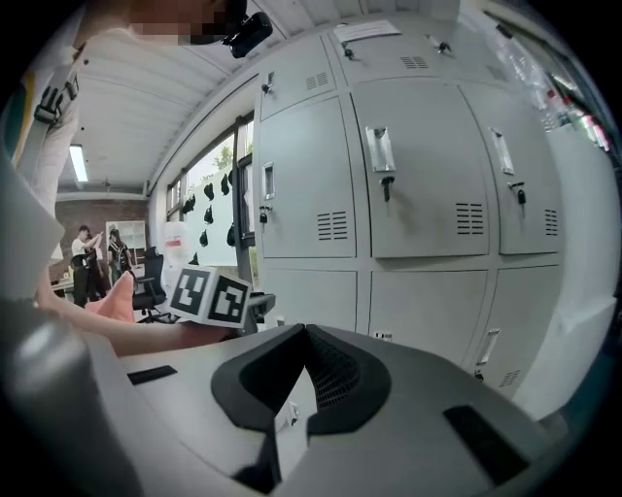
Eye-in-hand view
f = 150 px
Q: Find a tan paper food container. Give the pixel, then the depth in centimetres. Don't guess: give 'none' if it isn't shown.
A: none
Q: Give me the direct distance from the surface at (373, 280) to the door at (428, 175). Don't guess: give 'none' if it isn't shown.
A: 24.0 centimeters.
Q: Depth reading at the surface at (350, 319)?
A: 32.2 centimeters.
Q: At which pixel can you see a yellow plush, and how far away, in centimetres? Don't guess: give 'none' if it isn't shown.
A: none
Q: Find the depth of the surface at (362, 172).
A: 27.9 centimeters.
